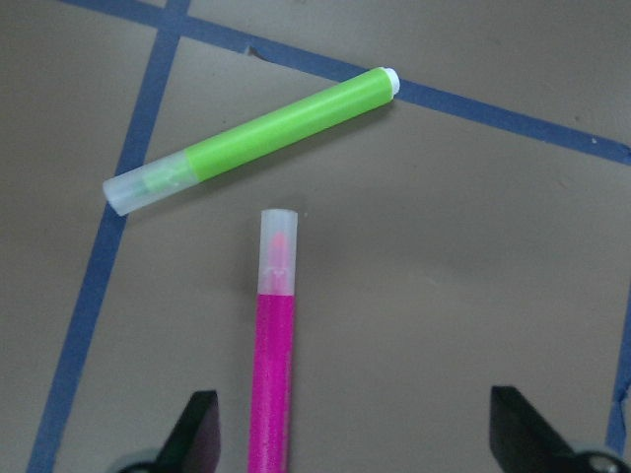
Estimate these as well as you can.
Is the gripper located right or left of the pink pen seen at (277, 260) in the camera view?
Right.
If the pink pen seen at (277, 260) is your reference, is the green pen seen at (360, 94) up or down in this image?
Up.
